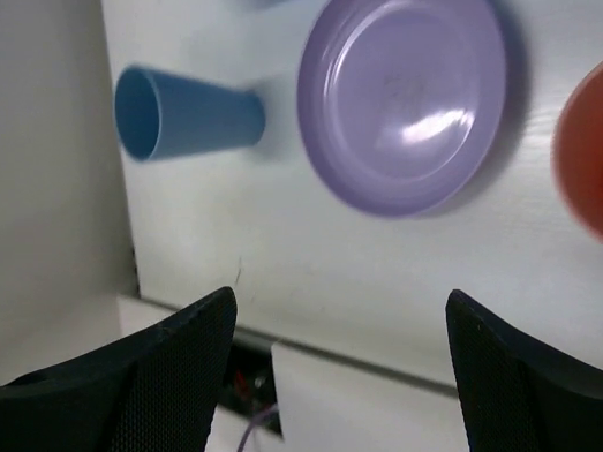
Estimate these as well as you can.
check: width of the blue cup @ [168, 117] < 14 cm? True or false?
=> True
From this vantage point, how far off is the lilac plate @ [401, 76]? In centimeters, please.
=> 37.2 cm
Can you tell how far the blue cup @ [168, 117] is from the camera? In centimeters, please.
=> 38.9 cm
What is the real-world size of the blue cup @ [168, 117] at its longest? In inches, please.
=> 5.5 in
